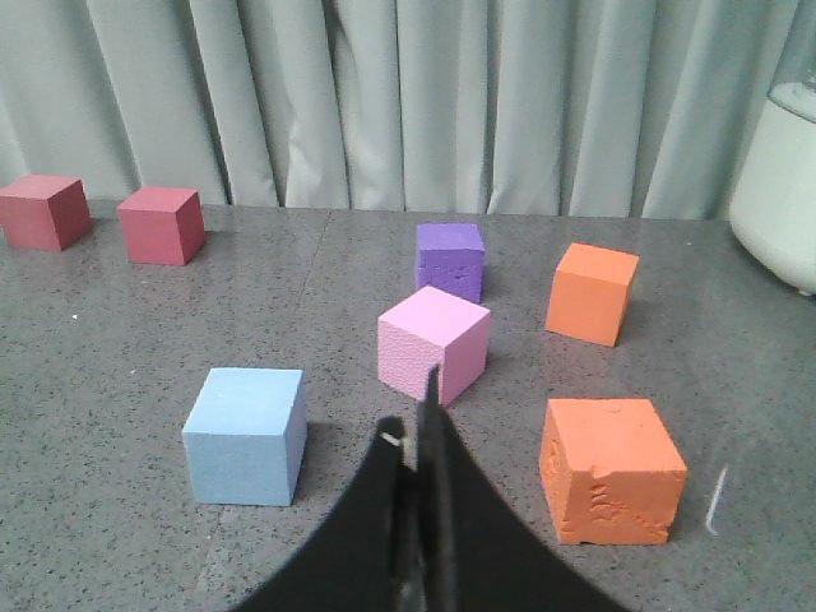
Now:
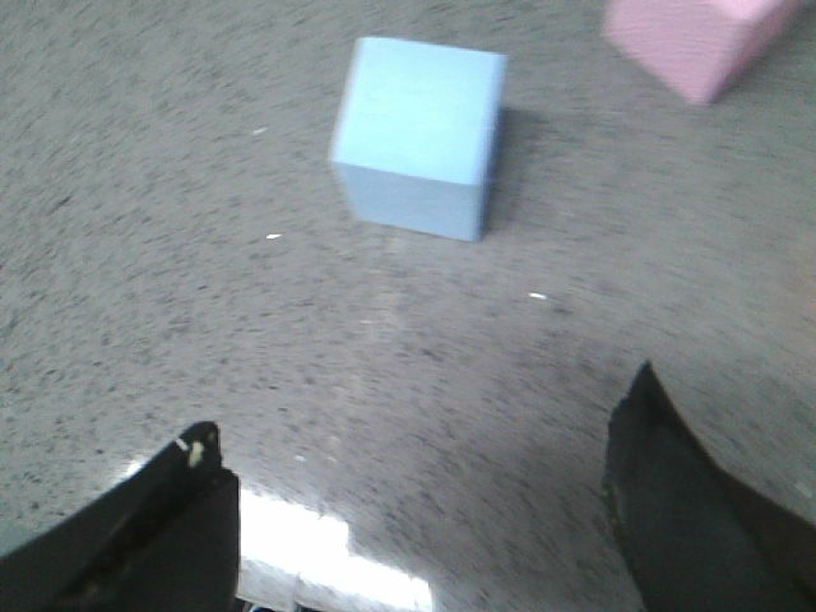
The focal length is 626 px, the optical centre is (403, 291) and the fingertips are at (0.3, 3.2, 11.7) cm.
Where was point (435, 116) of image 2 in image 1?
[258, 402]
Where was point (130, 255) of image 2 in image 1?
out of view
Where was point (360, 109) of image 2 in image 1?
[206, 403]
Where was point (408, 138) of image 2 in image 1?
[238, 415]
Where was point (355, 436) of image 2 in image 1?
out of view
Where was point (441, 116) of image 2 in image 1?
[262, 402]
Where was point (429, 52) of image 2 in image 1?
[255, 372]
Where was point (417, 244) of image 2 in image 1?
[245, 513]
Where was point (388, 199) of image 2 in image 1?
[221, 467]
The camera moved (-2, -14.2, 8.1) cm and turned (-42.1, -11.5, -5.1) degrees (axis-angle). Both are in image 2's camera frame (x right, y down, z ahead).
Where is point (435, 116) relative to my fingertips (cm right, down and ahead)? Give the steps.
In image 1: (258, 402)
Lens distortion: small
Without the rotation = (258, 402) rotated by (42.1, 11.5, 5.1) degrees = (392, -108)
Shift in y = -108 - 116 = -224 px
Pixels from centre = -108 - 291 = -399 px
Depth = (focal length × move down - pixels from centre × move ahead) / shift = (626 × (-14.2) - (-399) × 8.1) / (-224) = (-8889.2 - (-3231.9)) / (-224) = -5657.3 / (-224) = 25.3 cm
Right of the camera = (x - centre x) × depth / focal length = (435 - 403) × 25.3 / 626 = 1.3 cm
Down from the camera = (y - centre y) × depth / focal length = (116 - 291) × 25.3 / 626 = -7.1 cm
From the fingertips = (right, down, depth) - fingertips = (1.3, -7.1, 25.3) - (0.3, 3.2, 11.7) = (1.0, -10.3, 13.6) cm
Between the fingers? no
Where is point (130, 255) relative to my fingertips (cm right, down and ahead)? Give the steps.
In image 1: out of view, so can't triangulate
Estimated depth ≈ 30.4 cm
Right of the camera ≈ -13.1 cm
Down from the camera ≈ -1.7 cm
From the fingertips = (right, down, depth) - fingertips = (-13.1, -1.7, 30.4) - (0.3, 3.2, 11.7) = (-13.4, -4.9, 18.7) cm
Between the fingers? no
